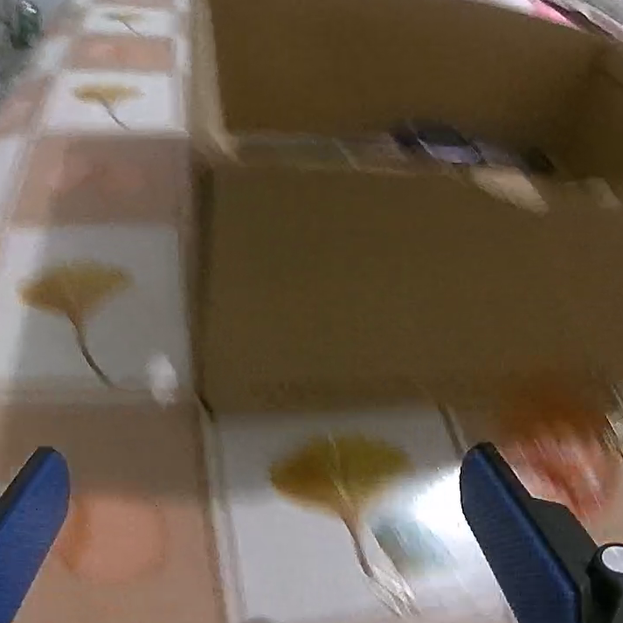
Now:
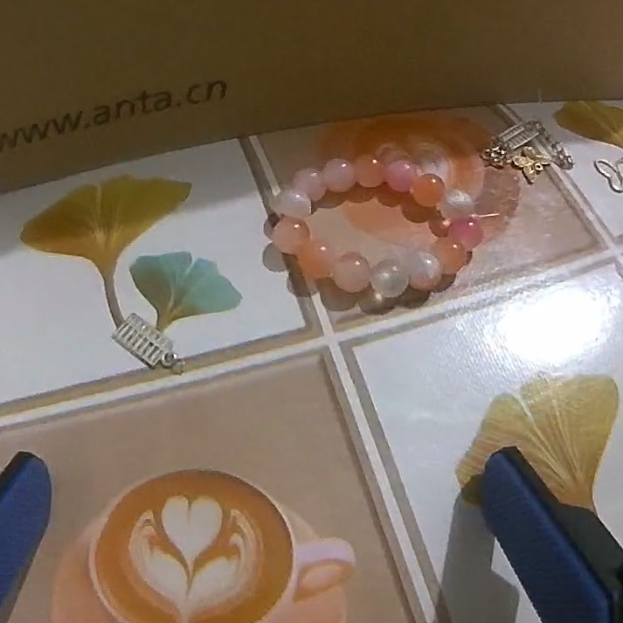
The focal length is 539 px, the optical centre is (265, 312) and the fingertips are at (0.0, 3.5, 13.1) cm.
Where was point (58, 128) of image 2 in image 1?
[313, 388]
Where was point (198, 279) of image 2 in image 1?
[424, 546]
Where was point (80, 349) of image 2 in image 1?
[340, 596]
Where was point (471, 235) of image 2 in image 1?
[591, 514]
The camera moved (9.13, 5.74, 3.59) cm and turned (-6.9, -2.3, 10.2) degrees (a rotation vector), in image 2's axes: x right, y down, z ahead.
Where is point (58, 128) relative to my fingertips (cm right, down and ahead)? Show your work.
Same point in image 1: (313, 388)
Lens distortion: too large to triangulate
Depth ≈ 15.1 cm
Right of the camera ≈ -6.4 cm
Down from the camera ≈ -5.7 cm
From the fingertips = (right, down, depth) - fingertips = (-6.4, -5.7, 15.1) - (0.0, 3.5, 13.1) = (-6.4, -9.2, 2.0) cm
Is that point where the fingertips would close? no
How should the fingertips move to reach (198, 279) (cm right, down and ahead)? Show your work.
Same point in image 1: (424, 546)
Lens distortion: too large to triangulate
Depth ≈ 13.9 cm
Right of the camera = (x - centre x) · depth / focal length = (198 - 265) · 13.9 / 539 = -1.7 cm
Down from the camera = (y - centre y) · depth / focal length = (279 - 312) · 13.9 / 539 = -0.9 cm
From the fingertips = (right, down, depth) - fingertips = (-1.7, -0.9, 13.9) - (0.0, 3.5, 13.1) = (-1.7, -4.4, 0.8) cm
Is that point where the fingertips would close? no
